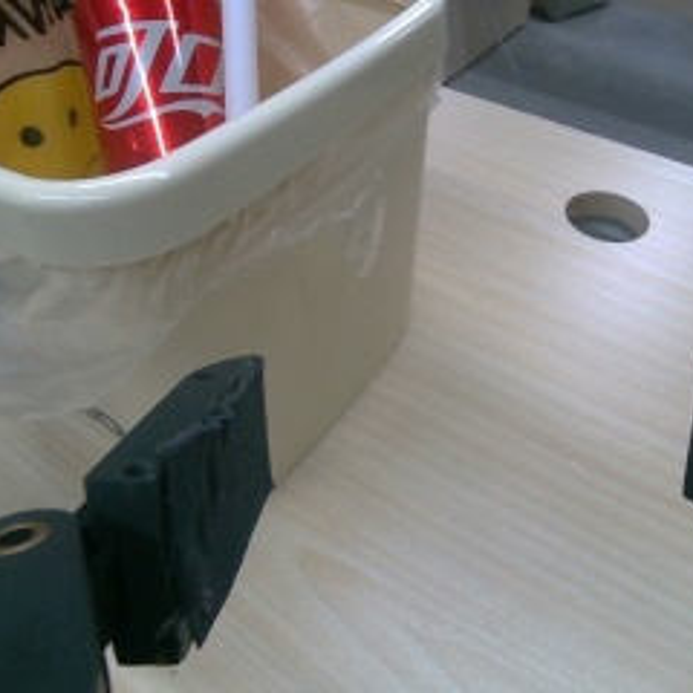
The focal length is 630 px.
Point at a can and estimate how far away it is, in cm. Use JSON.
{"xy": [148, 38], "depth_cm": 22.1}
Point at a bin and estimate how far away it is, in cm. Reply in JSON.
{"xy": [232, 249], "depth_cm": 16.2}
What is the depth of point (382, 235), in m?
0.231
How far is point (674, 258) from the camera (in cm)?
34.9
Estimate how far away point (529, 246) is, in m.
0.352
